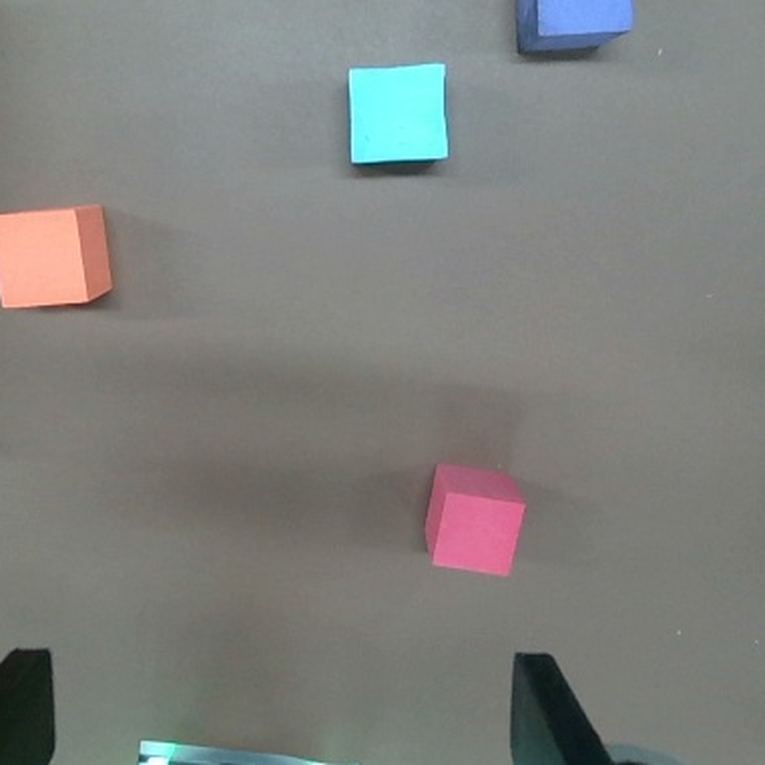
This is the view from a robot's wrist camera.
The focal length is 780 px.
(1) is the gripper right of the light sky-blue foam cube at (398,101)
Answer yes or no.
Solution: No
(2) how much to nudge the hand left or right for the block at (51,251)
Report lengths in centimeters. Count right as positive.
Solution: -17.9
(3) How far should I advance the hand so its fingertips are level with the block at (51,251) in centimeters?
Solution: 36.2
